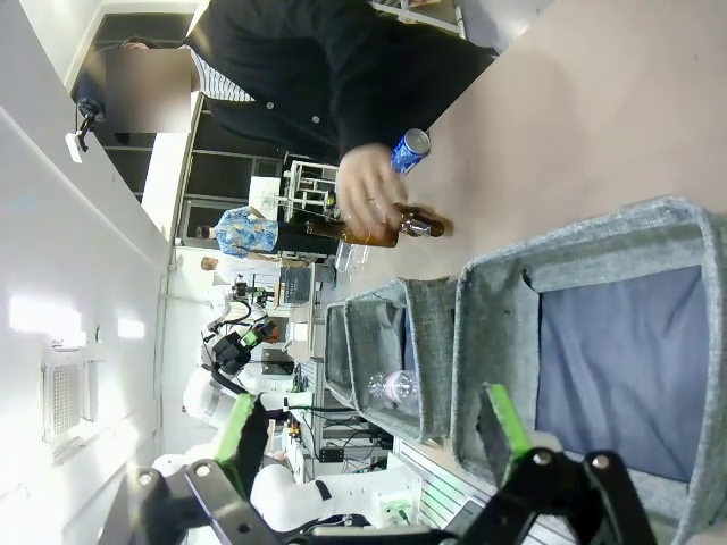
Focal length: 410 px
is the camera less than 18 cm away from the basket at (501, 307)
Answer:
no
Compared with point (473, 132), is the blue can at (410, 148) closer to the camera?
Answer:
no
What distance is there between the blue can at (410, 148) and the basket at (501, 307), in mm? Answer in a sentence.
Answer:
A string stretched from the blue can at (410, 148) to the basket at (501, 307) would measure 395 mm.
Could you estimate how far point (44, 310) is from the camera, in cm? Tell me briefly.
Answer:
Point (44, 310) appears at a camera distance of 225.2 cm.
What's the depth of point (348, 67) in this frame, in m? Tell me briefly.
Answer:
Point (348, 67) lies at roughly 0.614 m from the camera.
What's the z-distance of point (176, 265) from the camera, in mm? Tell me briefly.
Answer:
The camera is separated from point (176, 265) by 5383 mm.
